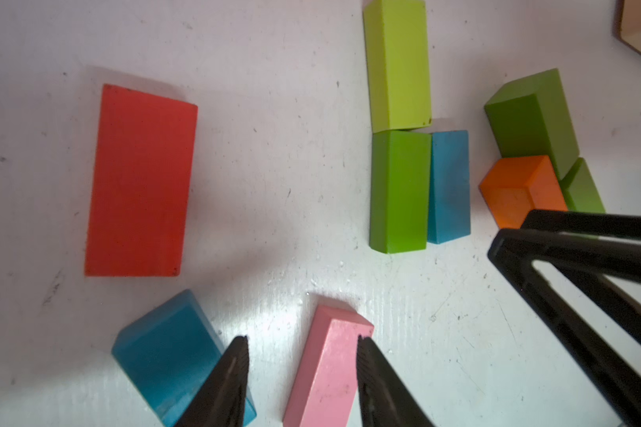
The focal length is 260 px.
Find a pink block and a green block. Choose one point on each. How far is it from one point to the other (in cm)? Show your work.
Pink block: pixel (318, 409), depth ~ 12.8 cm
Green block: pixel (394, 15), depth ~ 12.9 cm
Offset across the image ~ 18.3 cm
Depth offset = 12.9 - 12.8 = 0.1 cm
Distance = sqrt(offset across the image**2 + depth offset**2) = sqrt(18.3**2 + 0.1**2) = 18.3 cm
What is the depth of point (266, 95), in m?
0.121
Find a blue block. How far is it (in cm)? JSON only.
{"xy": [168, 348], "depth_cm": 10.0}
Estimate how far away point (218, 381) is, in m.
0.072
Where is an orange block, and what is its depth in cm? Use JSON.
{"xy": [520, 184], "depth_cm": 16.3}
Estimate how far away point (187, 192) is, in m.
0.098
